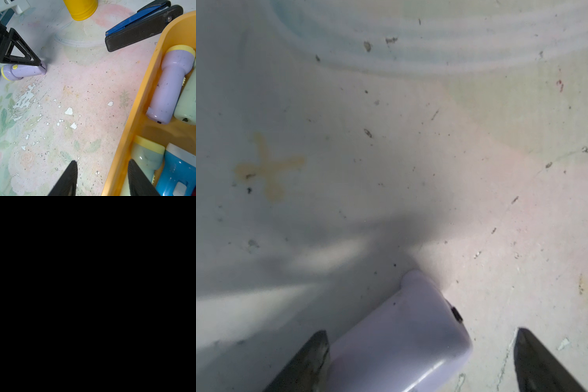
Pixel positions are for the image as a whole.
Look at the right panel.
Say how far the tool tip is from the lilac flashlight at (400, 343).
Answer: 0.008 metres away.
